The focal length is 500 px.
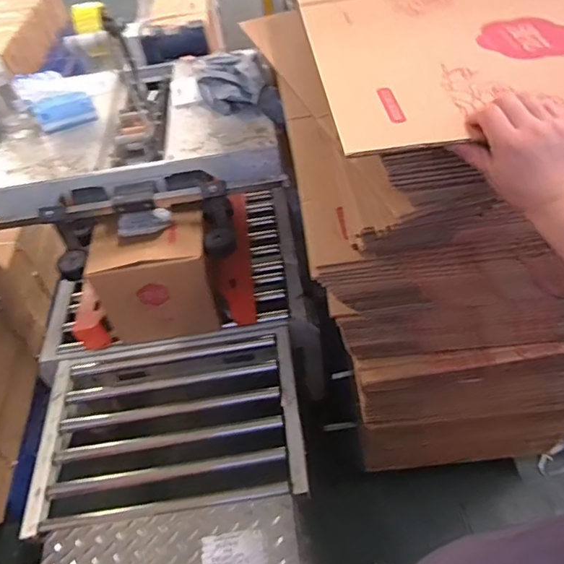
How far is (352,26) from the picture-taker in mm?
717

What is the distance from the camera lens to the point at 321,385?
1.67 m

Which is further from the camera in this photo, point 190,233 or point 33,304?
point 33,304

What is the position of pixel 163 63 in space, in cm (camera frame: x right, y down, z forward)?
(-36.2, -67.0, 154.5)

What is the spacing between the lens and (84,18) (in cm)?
104.8

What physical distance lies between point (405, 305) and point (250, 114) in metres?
0.68

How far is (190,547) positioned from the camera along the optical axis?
1.01m

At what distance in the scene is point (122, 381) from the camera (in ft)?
4.71

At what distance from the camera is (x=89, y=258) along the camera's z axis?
1.18m

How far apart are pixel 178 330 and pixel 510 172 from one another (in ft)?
3.43

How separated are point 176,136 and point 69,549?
94.6 centimetres

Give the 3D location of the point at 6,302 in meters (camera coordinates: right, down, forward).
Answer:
(-0.914, 0.070, 1.694)

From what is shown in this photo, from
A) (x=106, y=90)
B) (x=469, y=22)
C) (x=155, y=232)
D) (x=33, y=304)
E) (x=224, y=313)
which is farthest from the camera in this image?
(x=33, y=304)

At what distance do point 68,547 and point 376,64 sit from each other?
106.4 centimetres

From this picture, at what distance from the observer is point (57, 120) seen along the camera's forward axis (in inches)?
50.50

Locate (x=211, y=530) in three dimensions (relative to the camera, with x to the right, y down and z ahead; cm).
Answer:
(-14.3, 50.9, 103.0)

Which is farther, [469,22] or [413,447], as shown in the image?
[413,447]

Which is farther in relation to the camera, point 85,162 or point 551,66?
point 85,162

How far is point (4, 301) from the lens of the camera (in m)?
1.68

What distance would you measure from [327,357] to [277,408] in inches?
15.98

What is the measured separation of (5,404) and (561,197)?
66.30 inches

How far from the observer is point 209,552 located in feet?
3.30

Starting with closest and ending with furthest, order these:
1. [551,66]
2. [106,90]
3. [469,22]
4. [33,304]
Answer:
[551,66] < [469,22] < [106,90] < [33,304]
